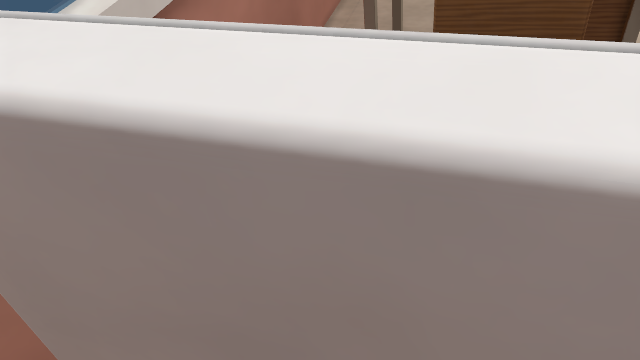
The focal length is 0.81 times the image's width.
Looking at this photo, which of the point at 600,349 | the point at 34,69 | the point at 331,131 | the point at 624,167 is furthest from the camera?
the point at 34,69

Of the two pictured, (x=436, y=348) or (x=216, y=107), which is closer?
(x=216, y=107)

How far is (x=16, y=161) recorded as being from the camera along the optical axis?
225mm

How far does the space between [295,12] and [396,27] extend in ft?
1.75

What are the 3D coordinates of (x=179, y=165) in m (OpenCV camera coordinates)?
(-0.052, -0.005, 0.192)

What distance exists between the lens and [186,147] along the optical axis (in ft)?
0.60

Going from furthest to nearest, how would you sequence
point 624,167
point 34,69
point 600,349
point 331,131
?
point 34,69 > point 600,349 > point 331,131 > point 624,167

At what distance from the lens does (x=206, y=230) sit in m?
0.21

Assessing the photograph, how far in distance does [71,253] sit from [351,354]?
0.498ft

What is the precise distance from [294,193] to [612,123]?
101 mm

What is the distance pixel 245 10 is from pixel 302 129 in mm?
2102

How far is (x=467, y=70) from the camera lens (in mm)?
178

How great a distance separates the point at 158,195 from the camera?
20.9cm

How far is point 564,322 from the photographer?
183 millimetres

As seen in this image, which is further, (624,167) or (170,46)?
(170,46)

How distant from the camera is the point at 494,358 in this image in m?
0.21

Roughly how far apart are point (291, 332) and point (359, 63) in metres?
0.13

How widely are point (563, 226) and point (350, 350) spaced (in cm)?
12.6

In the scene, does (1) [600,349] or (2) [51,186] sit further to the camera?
(2) [51,186]

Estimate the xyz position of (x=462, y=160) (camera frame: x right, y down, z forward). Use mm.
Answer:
(42, -6, 151)

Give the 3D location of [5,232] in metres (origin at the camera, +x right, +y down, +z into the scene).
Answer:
(-0.167, 0.028, 0.276)

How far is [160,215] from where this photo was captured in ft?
0.72

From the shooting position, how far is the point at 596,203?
0.14 m
